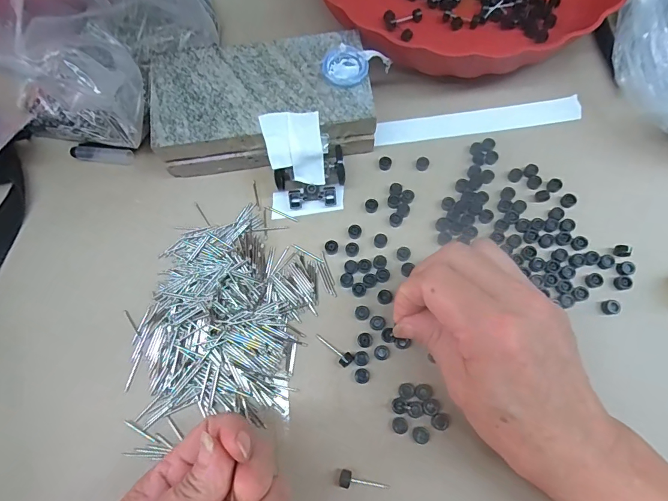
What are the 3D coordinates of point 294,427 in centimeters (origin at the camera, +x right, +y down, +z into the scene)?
(-2.3, 10.5, 22.8)

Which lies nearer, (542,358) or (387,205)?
(542,358)

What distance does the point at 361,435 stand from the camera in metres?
0.226

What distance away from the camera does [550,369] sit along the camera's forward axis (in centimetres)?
16.8

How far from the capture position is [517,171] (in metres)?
0.273

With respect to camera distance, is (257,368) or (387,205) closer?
(257,368)

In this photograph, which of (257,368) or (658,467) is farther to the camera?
(257,368)

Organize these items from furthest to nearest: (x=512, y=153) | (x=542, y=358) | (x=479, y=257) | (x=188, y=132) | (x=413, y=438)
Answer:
1. (x=512, y=153)
2. (x=188, y=132)
3. (x=413, y=438)
4. (x=479, y=257)
5. (x=542, y=358)

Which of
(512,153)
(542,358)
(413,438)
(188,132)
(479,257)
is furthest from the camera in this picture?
(512,153)

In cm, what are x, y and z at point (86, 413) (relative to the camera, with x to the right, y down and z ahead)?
(-17.5, 11.6, 27.1)

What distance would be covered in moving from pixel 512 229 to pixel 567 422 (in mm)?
130

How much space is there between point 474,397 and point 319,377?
9.4 cm

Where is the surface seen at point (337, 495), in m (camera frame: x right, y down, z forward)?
(0.002, 0.137, 0.214)

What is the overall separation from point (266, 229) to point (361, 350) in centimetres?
10.5

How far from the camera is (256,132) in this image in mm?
250

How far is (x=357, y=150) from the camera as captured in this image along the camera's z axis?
28.1cm

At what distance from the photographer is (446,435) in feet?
0.737

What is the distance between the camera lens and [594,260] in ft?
0.823

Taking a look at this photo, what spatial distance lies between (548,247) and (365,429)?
0.550 ft

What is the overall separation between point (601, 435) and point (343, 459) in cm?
13.0

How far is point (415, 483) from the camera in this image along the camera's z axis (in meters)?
0.219

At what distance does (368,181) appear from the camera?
276mm
